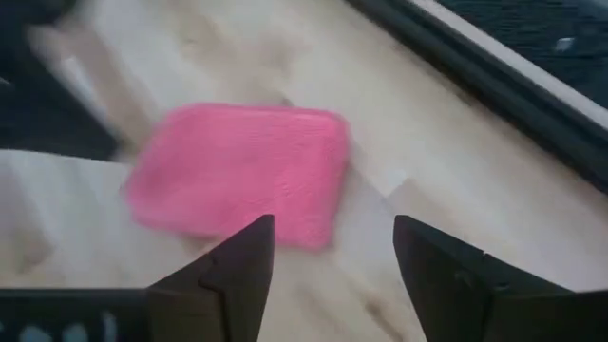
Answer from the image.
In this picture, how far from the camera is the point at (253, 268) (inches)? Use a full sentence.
From the lens, the point at (253, 268) is about 3.0 in away.
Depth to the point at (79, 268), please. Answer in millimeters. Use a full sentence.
The distance from the camera to the point at (79, 268) is 241 mm.
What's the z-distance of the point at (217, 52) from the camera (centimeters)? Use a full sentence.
From the lens, the point at (217, 52) is about 28.1 cm away.
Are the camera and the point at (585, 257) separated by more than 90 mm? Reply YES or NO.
YES
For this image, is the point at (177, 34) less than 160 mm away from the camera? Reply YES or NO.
NO
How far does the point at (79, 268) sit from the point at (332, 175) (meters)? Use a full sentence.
The distance separating the point at (332, 175) and the point at (79, 268) is roughly 0.214 m.
